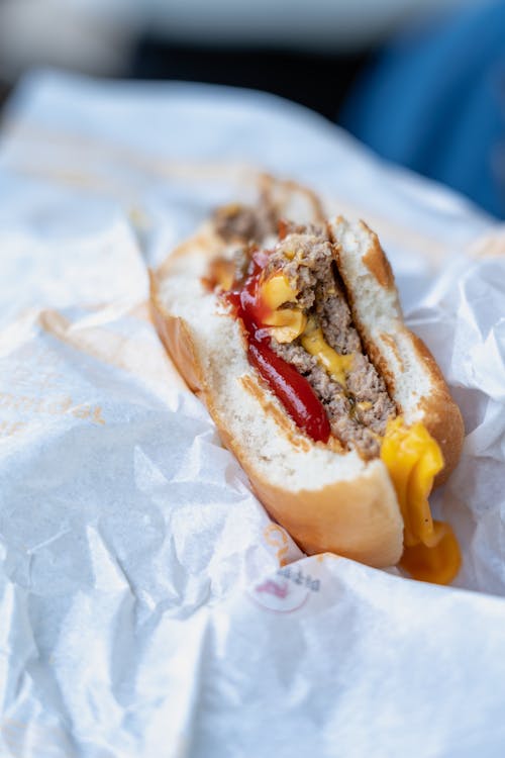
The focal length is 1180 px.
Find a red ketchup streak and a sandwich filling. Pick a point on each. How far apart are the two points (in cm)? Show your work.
Red ketchup streak: pixel (275, 364), depth ~ 27.9 cm
Sandwich filling: pixel (333, 374), depth ~ 28.0 cm
Difference across the image ~ 1.4 cm
Depth difference = 28.0 - 27.9 = 0.1 cm
Distance = sqrt(difference across the image**2 + depth difference**2) = sqrt(1.4**2 + 0.1**2) = 1.4 cm
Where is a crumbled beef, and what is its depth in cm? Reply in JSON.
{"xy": [341, 335], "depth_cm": 28.6}
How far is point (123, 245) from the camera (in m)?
0.352
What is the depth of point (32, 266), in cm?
35.1
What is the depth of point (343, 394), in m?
0.277
